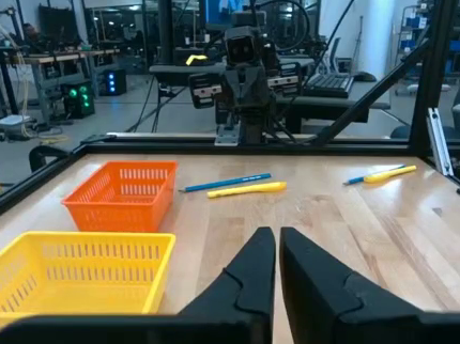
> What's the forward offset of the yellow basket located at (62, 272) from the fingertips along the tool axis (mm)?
203 millimeters in the pointing direction.
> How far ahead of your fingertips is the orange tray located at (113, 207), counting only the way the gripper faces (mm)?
About 275 millimeters, forward only.
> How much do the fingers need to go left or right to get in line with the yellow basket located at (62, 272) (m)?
Maybe 0.200 meters left.
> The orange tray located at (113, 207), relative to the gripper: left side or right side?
Left, no doubt.
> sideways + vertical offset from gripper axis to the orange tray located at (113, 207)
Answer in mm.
Go 167 millimeters left and 109 millimeters down.
